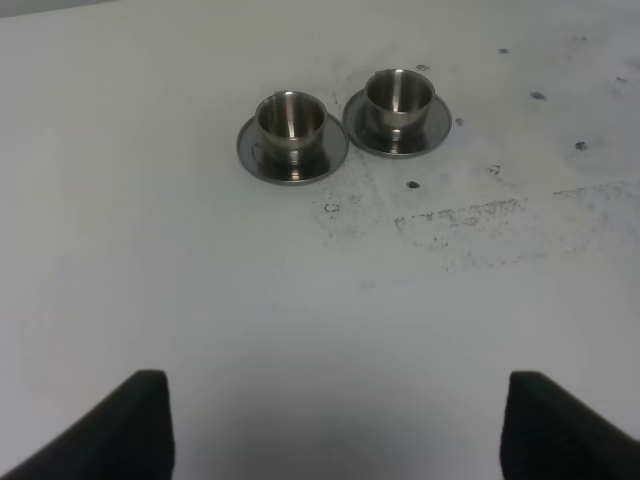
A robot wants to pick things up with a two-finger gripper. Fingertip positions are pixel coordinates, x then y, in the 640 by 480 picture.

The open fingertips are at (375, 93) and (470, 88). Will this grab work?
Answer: No

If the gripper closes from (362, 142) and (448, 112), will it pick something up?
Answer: Yes

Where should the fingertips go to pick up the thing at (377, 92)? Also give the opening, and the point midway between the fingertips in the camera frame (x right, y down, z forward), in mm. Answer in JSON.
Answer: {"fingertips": [[347, 120], [445, 112]], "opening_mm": 87, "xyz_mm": [70, -90, 439]}

